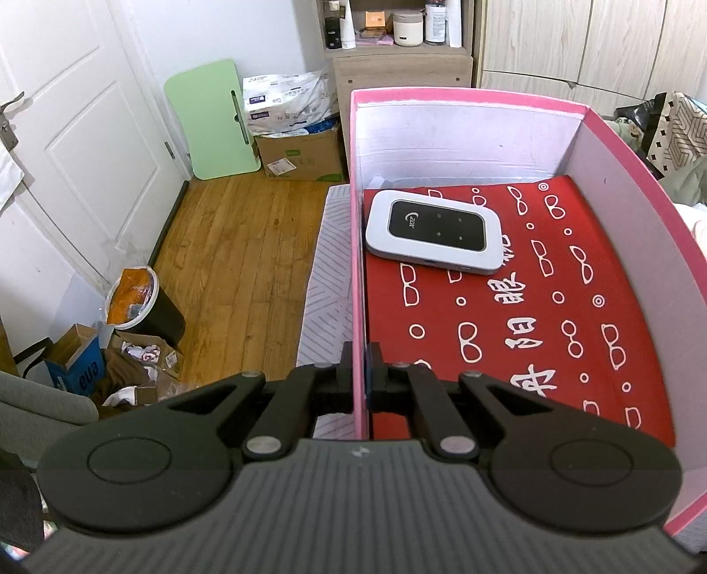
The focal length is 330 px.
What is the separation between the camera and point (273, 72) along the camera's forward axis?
46.59 inches

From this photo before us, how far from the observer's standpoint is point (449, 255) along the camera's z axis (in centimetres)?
22.1

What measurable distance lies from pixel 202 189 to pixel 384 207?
5.009 ft

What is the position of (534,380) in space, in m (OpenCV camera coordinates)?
(0.107, 0.066, 0.171)

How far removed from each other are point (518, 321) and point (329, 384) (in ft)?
0.500

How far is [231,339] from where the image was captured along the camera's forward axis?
3.286 feet

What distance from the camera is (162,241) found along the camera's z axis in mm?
1287

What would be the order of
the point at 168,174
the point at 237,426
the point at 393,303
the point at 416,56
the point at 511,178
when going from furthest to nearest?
the point at 168,174 → the point at 416,56 → the point at 511,178 → the point at 393,303 → the point at 237,426

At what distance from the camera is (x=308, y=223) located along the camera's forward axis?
126.5cm

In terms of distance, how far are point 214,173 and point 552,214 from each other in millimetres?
1614

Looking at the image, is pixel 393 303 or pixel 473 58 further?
pixel 473 58

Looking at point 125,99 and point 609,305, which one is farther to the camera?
point 125,99

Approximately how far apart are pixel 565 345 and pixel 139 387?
98.2 cm

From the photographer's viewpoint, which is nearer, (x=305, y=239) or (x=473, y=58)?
(x=473, y=58)

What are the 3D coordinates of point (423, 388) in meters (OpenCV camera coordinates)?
(0.017, 0.031, 0.082)

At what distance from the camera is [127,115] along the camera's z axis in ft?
3.246

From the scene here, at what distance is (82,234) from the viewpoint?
802 mm

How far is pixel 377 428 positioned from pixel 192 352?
3.365ft

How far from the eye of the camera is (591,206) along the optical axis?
229mm

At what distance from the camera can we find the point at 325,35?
868 mm

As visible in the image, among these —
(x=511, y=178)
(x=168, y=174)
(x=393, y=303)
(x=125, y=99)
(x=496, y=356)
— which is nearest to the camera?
(x=496, y=356)

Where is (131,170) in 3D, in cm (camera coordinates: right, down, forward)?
(-93.5, -41.7, 106.3)

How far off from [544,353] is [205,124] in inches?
61.70
